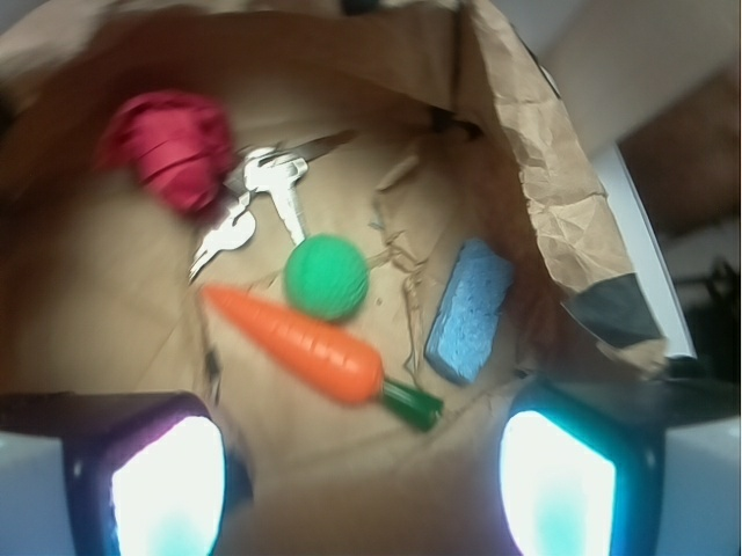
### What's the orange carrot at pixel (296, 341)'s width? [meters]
0.03

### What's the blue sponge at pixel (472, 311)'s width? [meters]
0.03

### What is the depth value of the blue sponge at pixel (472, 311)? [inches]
8

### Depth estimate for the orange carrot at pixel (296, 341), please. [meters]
0.18

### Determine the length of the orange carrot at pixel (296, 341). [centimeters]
10

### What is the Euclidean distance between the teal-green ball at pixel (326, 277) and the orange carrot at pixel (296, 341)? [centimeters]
3

